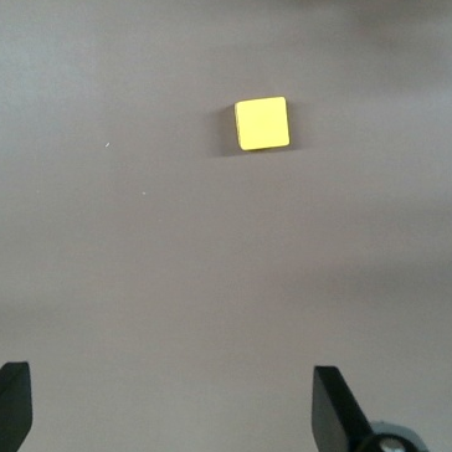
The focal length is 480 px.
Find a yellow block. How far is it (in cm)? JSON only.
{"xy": [261, 119], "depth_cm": 48.5}
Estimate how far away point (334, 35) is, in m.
0.518
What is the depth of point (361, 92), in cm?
52.8
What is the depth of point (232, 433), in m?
0.611
